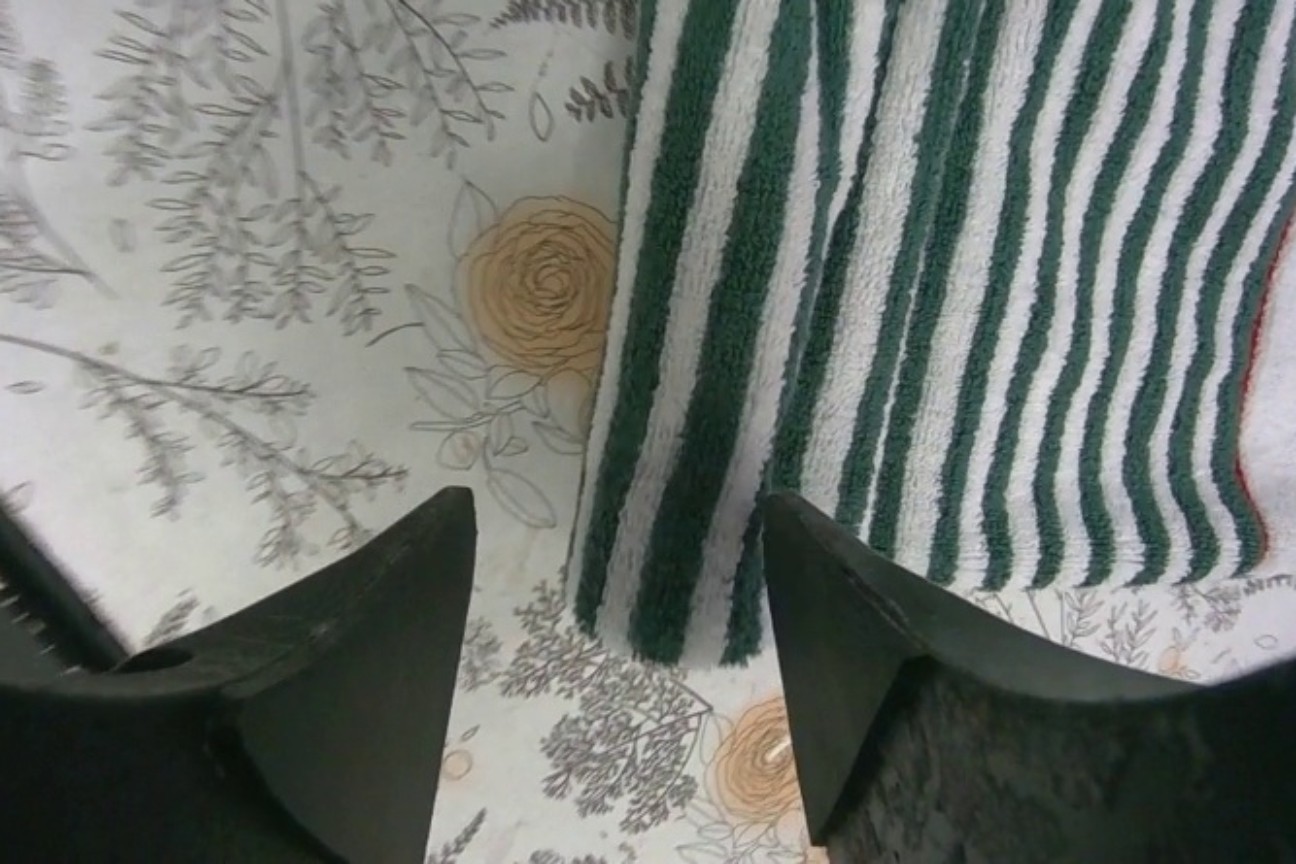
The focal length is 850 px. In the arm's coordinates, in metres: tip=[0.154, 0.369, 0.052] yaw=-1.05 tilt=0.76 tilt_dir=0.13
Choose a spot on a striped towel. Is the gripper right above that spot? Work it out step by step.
Striped towel: pixel (966, 156)
Where the gripper would land: (590, 482)
Gap right in the picture: about 0.093 m
Gap up in the picture: about 0.064 m
Picture right, in the arm's axes = (cos(yaw), sin(yaw)) = (cos(-1.05), sin(-1.05)) = (0.498, -0.867)
Picture up, in the arm's axes = (-sin(yaw), cos(yaw)) = (0.867, 0.498)
Move = gap right * picture right + gap up * picture up = 0.093 * (0.498, -0.867) + 0.064 * (0.867, 0.498) = (0.102, -0.049) m
Goal = tip + move = (0.154, 0.369) + (0.102, -0.049) = (0.256, 0.320) m
Length of the move = sqrt(0.102^2 + (-0.049)^2) = 0.113 m
Lined up (within 0.02 m)? 0.113 >= 0.02, so no
